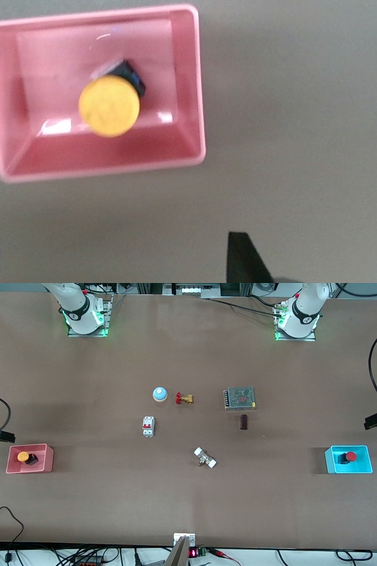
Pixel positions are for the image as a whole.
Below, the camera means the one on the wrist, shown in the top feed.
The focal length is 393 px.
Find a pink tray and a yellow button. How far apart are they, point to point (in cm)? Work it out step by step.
Pink tray: pixel (48, 143), depth ≈ 32.3 cm
Yellow button: pixel (108, 107), depth ≈ 25.0 cm
Difference in the image plane ≈ 6.4 cm
Depth difference = 32.3 − 25.0 = 7.3 cm
Distance = √(difference in the image plane² + depth difference²) = √(6.4² + 7.3²) = 9.7 cm
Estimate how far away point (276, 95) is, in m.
0.340
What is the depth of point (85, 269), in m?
0.365
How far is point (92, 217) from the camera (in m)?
0.354
